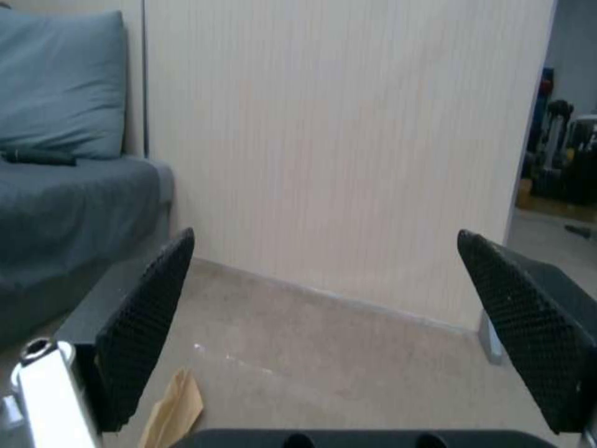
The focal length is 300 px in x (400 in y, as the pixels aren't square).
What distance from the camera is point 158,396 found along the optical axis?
25.78 inches

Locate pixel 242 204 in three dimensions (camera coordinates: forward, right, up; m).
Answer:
(1.151, -0.221, 0.052)

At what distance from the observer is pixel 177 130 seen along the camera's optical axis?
1.17m

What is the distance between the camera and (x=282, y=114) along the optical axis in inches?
41.14

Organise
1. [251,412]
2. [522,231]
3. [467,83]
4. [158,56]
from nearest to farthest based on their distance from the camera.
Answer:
1. [251,412]
2. [467,83]
3. [158,56]
4. [522,231]

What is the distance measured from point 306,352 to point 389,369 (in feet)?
0.73

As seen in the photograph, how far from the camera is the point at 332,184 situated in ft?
3.43

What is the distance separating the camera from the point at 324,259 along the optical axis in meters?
1.10

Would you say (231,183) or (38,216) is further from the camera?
(231,183)

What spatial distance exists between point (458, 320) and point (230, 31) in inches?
41.75

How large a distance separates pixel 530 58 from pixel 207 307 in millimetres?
1060

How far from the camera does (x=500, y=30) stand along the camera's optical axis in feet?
2.70

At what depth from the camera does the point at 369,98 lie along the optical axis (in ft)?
3.14

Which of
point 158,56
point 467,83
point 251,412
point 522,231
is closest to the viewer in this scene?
point 251,412

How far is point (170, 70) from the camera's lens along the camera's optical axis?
1127mm

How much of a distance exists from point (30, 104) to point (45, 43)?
0.590 feet

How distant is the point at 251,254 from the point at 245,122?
14.68 inches

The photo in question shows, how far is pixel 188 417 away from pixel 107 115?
0.89m

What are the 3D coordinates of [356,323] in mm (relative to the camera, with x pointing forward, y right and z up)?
(979, 179, -243)

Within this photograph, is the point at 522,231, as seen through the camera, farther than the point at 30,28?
Yes

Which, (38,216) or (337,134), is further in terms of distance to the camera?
(337,134)

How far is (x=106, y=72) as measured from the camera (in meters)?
1.10

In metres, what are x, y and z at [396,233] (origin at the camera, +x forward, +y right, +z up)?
(1.016, 0.319, -0.027)
